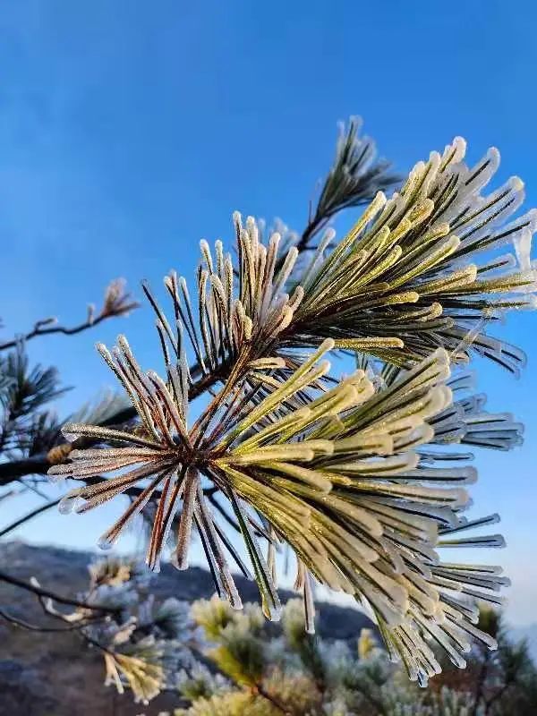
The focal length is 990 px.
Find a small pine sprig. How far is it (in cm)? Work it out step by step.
Location: (304, 492)
Edges: (72, 424), (501, 578)
Span in pixels = √((501 - 72)² + (578 - 424)²) = 456 px
Physical span ≈ 20.0 cm
Depth = focal length · physical span / span in pixels = 990 · 20.0 / 456 = 43.4 cm
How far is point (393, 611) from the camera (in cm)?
39.5
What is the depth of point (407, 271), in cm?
51.6
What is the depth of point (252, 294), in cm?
51.5
